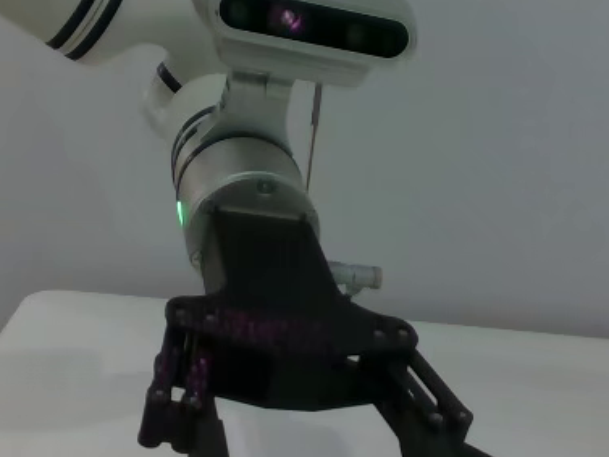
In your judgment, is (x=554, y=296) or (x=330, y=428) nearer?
(x=330, y=428)

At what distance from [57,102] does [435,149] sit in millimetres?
305

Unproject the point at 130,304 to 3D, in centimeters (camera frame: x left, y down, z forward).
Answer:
(14.0, 6.1, 78.8)

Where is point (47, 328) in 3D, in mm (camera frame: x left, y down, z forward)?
(188, 73, 722)

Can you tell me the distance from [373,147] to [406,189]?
0.047 m

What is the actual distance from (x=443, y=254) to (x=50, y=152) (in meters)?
0.337

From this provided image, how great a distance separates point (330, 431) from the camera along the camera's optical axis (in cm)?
63.5

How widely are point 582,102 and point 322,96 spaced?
0.217 m

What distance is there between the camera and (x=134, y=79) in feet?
2.498

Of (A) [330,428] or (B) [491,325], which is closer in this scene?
(A) [330,428]

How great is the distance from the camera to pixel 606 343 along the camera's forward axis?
0.863m

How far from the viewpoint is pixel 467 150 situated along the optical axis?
2.664 ft

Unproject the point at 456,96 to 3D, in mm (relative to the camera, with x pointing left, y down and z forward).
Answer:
(-124, -108, 794)

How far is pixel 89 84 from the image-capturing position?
75.9 cm

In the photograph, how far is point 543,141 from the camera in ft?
2.678

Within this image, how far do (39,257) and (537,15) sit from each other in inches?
17.58

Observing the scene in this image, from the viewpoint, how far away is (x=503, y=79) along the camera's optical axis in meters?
0.794

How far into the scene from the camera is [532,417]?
69.9 centimetres

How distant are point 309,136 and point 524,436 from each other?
290 mm

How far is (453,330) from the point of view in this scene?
83.8 centimetres
